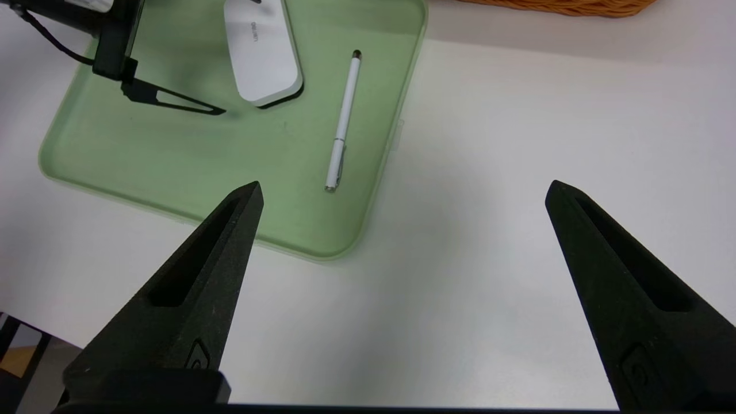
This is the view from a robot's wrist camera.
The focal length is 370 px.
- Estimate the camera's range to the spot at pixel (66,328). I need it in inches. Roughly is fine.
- 14in.
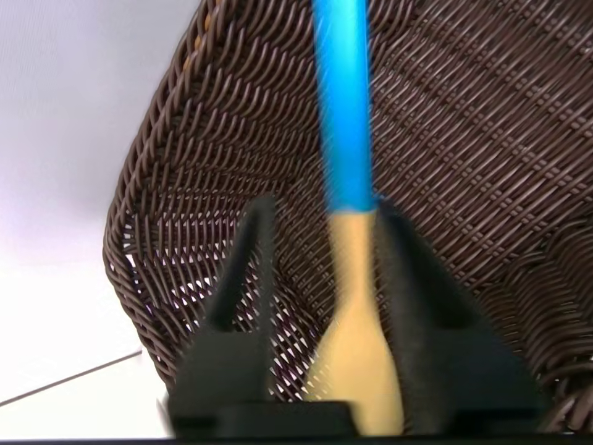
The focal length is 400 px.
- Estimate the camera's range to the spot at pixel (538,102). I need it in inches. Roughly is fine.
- 7in.
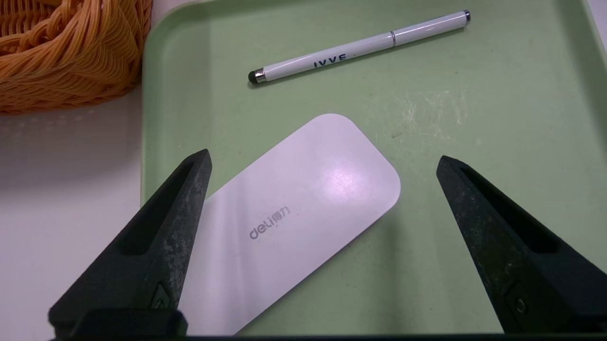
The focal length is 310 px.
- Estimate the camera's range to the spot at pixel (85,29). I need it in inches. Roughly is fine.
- 5in.
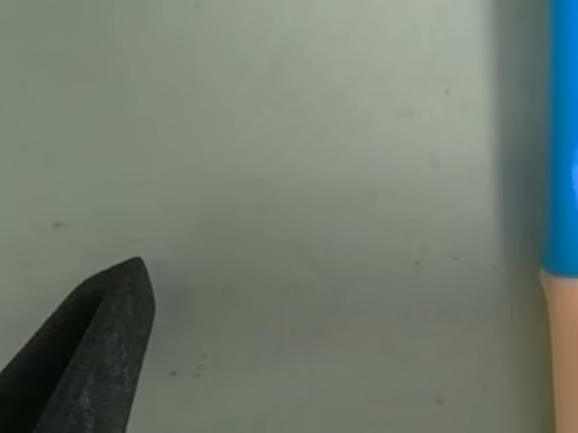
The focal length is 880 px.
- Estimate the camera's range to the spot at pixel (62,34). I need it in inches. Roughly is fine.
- 5in.
